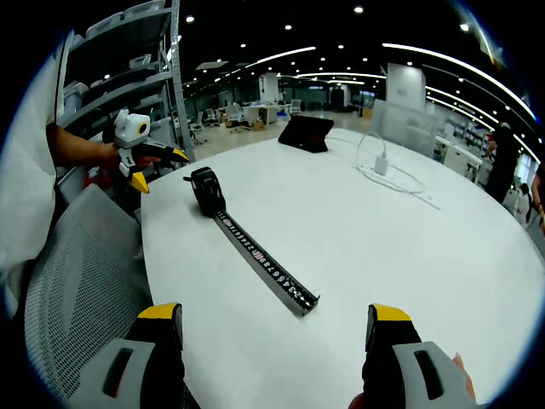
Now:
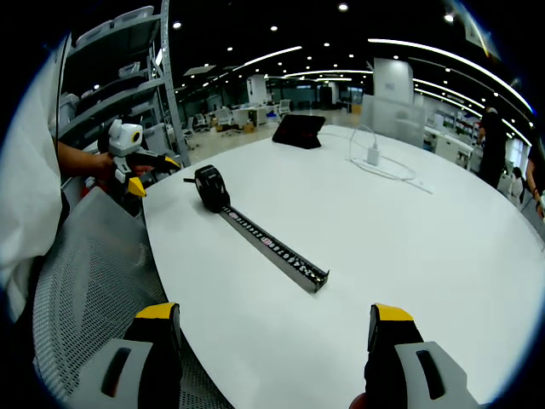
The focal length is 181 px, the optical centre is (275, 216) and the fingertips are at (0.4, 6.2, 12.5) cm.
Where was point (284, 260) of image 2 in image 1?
[274, 278]
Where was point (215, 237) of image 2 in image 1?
[207, 243]
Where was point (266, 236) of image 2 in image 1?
[257, 249]
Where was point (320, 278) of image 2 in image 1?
[309, 302]
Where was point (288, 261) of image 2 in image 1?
[277, 280]
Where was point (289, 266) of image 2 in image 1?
[278, 286]
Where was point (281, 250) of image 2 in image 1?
[272, 266]
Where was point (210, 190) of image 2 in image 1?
[205, 195]
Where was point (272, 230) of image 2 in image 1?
[265, 242]
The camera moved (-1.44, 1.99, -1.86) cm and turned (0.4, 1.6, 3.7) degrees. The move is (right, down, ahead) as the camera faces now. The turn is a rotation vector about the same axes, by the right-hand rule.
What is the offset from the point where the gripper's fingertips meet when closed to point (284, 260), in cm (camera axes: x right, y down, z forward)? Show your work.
Same point in image 1: (274, 278)
Lens distortion: small
Corrected for the turn = (274, 278) rotated by (-0.4, -1.6, -3.7) degrees = (273, 280)
Parallax in y = 280 - 260 = 20 px
Pixels from centre = 280 - 216 = 64 px
Depth = (focal length * move down - pixels from centre * move ahead) / parallax = (181 * 1.99 - 64 * (-1.86)) / 20 = (360.19 - (-119.04)) / 20 = 479.23 / 20 = 24.0 cm
Right of the camera: about 1.3 cm
Down from the camera: about 6.0 cm
From the fingertips = (right, down, depth) - fingertips = (1.3, 6.0, 24.0) - (0.4, 6.2, 12.5) = (0.9, -0.2, 11.5) cm
If I closed now, would that point be between the fingertips? no
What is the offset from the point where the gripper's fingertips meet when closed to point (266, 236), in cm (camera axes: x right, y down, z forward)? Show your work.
Same point in image 1: (257, 249)
Lens distortion: small
Corrected for the turn = (257, 249) rotated by (-0.4, -1.6, -3.7) degrees = (254, 252)
Parallax in y = 252 - 236 = 16 px
Pixels from centre = 252 - 216 = 36 px
Depth = (focal length * move down - pixels from centre * move ahead) / parallax = (181 * 1.99 - 36 * (-1.86)) / 16 = (360.19 - (-66.96)) / 16 = 427.15 / 16 = 26.7 cm
Right of the camera = (x - centre x) * depth / focal length = (266 - 275) * 26.7 / 181 = -1.3 cm
Down from the camera = (y - centre y) * depth / focal length = (236 - 216) * 26.7 / 181 = 3.0 cm
From the fingertips = (right, down, depth) - fingertips = (-1.3, 3.0, 26.7) - (0.4, 6.2, 12.5) = (-1.7, -3.2, 14.2) cm
If I closed now, would that point be between the fingertips? no
